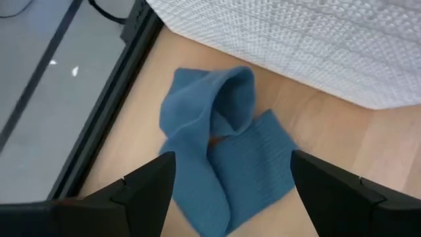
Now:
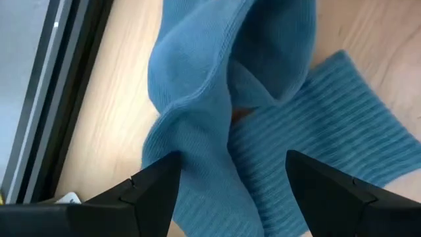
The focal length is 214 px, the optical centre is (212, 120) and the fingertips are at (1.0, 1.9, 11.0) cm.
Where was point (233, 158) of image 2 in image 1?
[211, 164]
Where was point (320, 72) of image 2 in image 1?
[259, 119]
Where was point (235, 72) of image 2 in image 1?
[213, 115]
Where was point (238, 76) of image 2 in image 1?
[215, 116]
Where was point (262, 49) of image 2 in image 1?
[228, 104]
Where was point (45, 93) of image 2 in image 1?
[94, 113]
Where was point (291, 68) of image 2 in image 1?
[243, 117]
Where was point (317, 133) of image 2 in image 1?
[259, 153]
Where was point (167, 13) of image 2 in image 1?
[176, 83]
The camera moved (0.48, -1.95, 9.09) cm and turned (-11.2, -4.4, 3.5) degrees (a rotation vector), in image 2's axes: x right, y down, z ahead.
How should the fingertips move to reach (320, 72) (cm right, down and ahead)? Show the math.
Same point in image 1: (259, 119)
Lens distortion: small
Corrected for the turn = (259, 119) rotated by (11.2, 4.4, -3.5) degrees = (276, 73)
Parallax in x = 276 - 320 = -44 px
Pixels from centre = 276 - 212 = 64 px
Depth = (focal length · move right - pixels from centre · move ahead) / parallax = (214 · 0.48 - 64 · 9.09) / (-44) = (102.72 - 581.76) / (-44) = -479.04 / (-44) = 10.9 cm
Right of the camera = (x - centre x) · depth / focal length = (320 - 212) · 10.9 / 214 = 5.5 cm
Down from the camera = (y - centre y) · depth / focal length = (72 - 120) · 10.9 / 214 = -2.4 cm
From the fingertips = (right, down, depth) - fingertips = (5.5, -2.4, 10.9) - (1.0, 1.9, 11.0) = (4.5, -4.3, -0.1) cm
Between the fingers? no
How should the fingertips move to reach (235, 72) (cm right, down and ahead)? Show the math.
Same point in image 1: (213, 115)
Lens distortion: small
Corrected for the turn = (213, 115) rotated by (11.2, 4.4, -3.5) degrees = (228, 72)
Parallax in x = 228 - 235 = -7 px, too small to triangulate
Depth ≈ 10.5 cm
Right of the camera = (x - centre x) · depth / focal length = (235 - 212) · 10.5 / 214 = 1.1 cm
Down from the camera = (y - centre y) · depth / focal length = (72 - 120) · 10.5 / 214 = -2.4 cm
From the fingertips = (right, down, depth) - fingertips = (1.1, -2.4, 10.5) - (1.0, 1.9, 11.0) = (0.1, -4.3, -0.5) cm
Between the fingers? no
